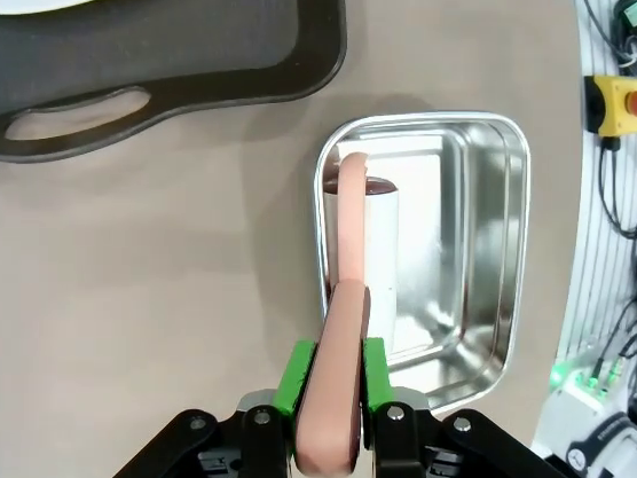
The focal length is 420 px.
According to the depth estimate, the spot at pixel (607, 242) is 54 centimeters from the camera.
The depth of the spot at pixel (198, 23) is 20 centimeters.
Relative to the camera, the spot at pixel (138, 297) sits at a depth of 24 centimeters.
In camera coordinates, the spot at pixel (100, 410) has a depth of 25 centimeters.
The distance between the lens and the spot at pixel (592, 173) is 50 centimeters.
